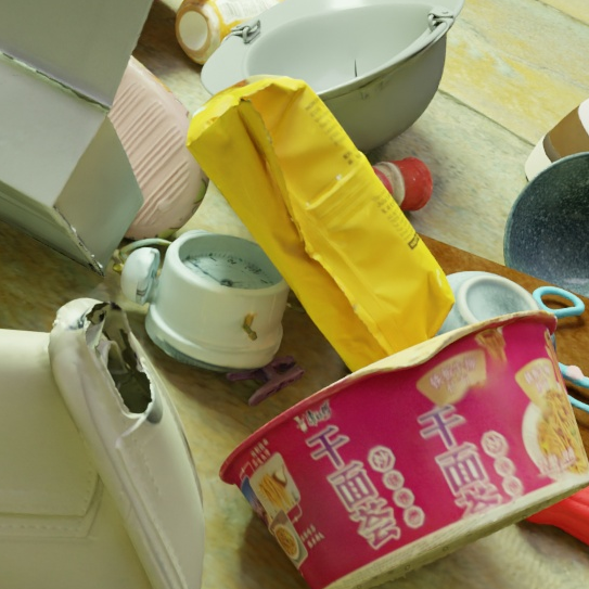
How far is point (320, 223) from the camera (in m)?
0.523
